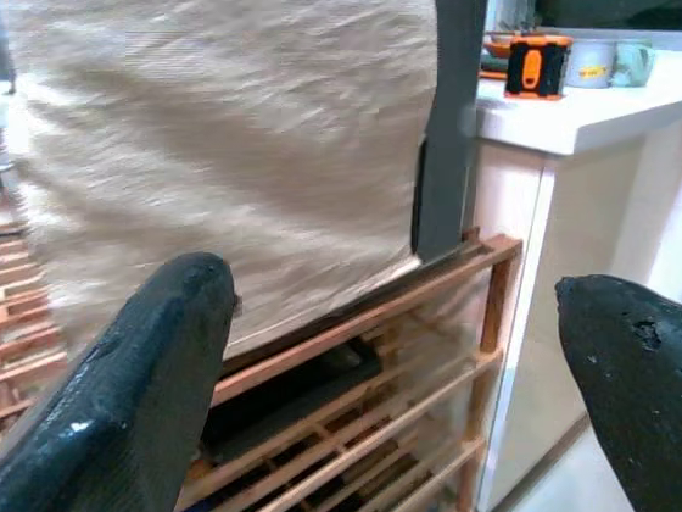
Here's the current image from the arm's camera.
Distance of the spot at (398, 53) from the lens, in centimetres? around 39.8cm
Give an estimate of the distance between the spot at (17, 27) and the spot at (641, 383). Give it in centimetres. around 32.1cm
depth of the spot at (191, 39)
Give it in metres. around 0.303m
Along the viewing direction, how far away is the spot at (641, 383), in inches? around 2.9in
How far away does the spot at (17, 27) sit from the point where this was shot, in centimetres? around 26.4cm
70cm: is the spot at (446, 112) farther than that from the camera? no
